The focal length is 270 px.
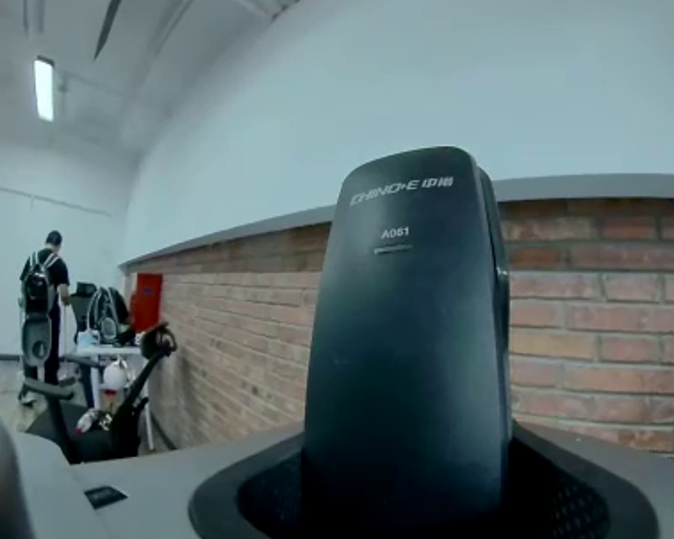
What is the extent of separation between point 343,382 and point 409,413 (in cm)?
2.2

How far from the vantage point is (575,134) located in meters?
0.298

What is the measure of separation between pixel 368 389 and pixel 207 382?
4.966 feet

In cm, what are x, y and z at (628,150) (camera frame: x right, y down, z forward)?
(42.4, -20.0, 23.6)

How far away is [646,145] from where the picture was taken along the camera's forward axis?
0.704 ft

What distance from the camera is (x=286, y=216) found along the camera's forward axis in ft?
2.573

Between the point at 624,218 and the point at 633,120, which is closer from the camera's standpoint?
the point at 633,120

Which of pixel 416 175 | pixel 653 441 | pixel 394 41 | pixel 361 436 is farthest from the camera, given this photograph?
pixel 394 41

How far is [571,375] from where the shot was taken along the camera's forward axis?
0.345 meters

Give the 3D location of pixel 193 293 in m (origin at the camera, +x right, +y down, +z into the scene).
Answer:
(-0.827, 0.127, 1.551)

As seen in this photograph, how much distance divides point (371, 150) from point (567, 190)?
418mm

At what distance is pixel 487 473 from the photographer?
0.172 feet

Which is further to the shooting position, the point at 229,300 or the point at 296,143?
the point at 229,300

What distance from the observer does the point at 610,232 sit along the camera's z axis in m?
0.328

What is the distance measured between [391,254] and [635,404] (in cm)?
57.7

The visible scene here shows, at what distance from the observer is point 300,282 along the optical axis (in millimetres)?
893

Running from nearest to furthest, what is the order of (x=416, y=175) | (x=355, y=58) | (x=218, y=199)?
(x=416, y=175)
(x=355, y=58)
(x=218, y=199)

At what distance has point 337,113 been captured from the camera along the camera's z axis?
0.698m

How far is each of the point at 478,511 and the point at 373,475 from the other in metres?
0.031

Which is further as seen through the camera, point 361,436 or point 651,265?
point 651,265

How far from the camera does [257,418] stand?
988mm

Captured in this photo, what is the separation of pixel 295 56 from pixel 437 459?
1.311 metres

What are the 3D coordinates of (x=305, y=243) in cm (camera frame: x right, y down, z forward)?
(-10.2, -8.4, 90.2)
